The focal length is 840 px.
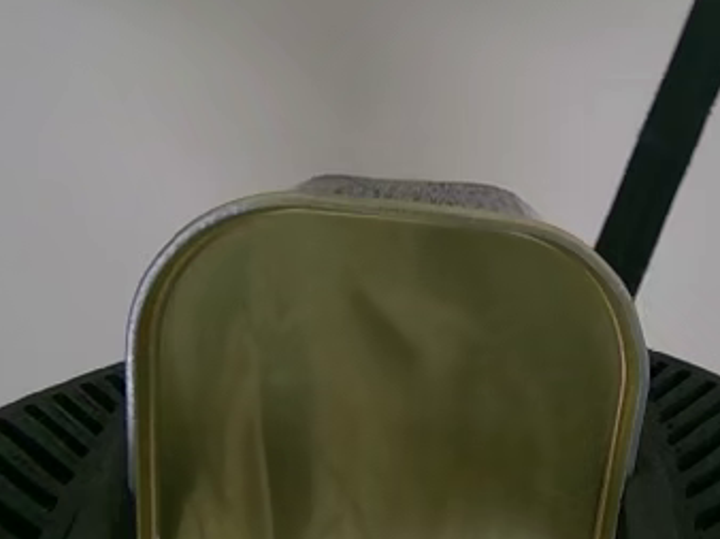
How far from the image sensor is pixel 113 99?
252 millimetres

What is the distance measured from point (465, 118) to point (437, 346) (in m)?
0.171

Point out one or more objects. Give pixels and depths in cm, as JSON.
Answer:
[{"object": "tin", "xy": [405, 529], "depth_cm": 9.6}]

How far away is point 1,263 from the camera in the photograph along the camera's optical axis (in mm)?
253

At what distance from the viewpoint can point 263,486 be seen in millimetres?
96

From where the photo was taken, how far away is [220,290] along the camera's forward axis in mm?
94

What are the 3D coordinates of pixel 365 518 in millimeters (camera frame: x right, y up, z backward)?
(1, -29, -96)

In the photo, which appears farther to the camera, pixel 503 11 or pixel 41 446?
pixel 503 11

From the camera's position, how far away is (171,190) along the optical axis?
25.3 cm

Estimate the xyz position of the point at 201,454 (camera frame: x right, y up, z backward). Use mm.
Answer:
(-18, -21, -96)

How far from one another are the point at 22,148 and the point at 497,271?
0.198m

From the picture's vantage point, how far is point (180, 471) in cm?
9.6

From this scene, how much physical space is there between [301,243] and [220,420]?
0.87 inches

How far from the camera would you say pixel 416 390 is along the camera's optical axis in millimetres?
94

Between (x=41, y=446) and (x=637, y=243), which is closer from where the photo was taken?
(x=41, y=446)

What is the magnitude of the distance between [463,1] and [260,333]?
0.186 metres

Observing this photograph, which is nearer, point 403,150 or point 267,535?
point 267,535

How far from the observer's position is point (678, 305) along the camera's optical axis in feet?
0.849
